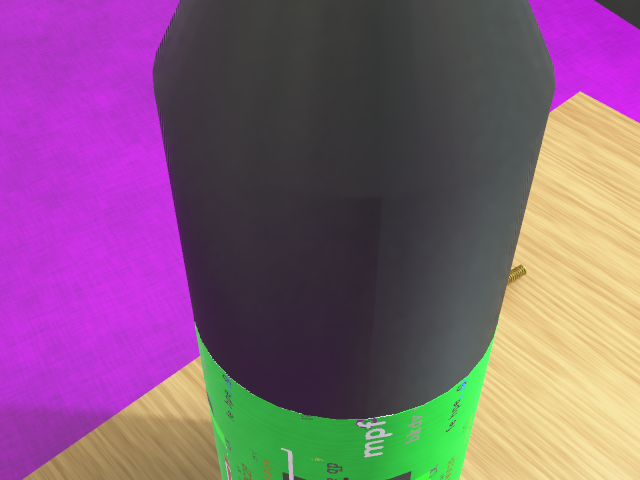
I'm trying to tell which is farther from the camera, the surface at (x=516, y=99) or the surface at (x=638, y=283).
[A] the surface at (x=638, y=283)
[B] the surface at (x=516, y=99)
A
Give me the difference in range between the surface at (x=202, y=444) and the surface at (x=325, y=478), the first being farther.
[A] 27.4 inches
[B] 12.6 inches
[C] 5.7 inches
C
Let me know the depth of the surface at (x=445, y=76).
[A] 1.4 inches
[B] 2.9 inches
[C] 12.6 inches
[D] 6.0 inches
D
